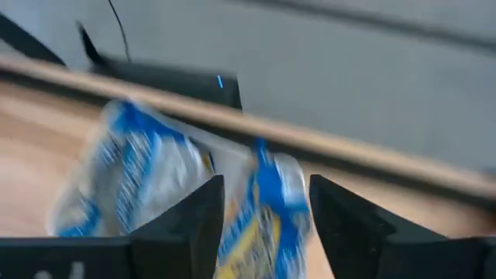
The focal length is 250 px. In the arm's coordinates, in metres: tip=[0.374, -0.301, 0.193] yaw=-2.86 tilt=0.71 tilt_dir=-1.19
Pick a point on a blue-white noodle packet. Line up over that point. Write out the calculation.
Blue-white noodle packet: pixel (147, 167)
Spot straight below the gripper: (269, 213)
Error right in the picture ~ -0.109 m
Error up in the picture ~ 0.035 m
Picture right, in the arm's axes = (cos(yaw), sin(yaw)) = (cos(-2.86), sin(-2.86)) = (-0.961, -0.278)
Picture up, in the arm's axes = (-sin(yaw), cos(yaw)) = (0.278, -0.961)
Move = error right * picture right + error up * picture up = -0.109 * (-0.961, -0.278) + 0.035 * (0.278, -0.961) = (0.114, -0.003) m
New position = tip + move = (0.374, -0.301) + (0.114, -0.003) = (0.488, -0.304) m
Distance to move = sqrt(0.114**2 + (-0.003)**2) = 0.114 m
Already lined up (within 0.02 m)? 0.114 >= 0.02, so no
